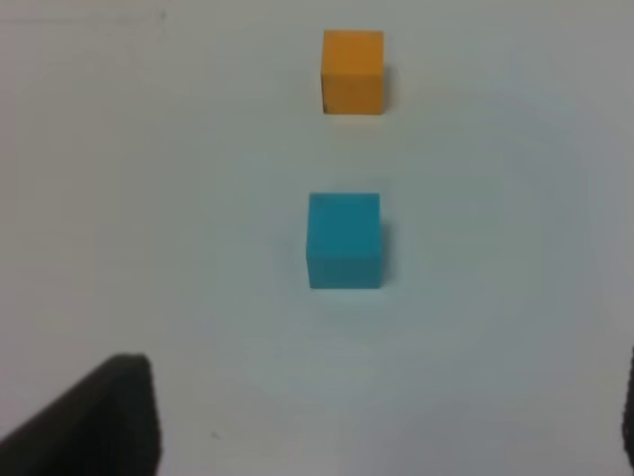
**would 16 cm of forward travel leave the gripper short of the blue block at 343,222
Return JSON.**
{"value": true}

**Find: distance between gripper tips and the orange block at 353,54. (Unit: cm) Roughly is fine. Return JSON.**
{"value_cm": 37}

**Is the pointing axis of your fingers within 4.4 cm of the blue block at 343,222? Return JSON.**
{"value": false}

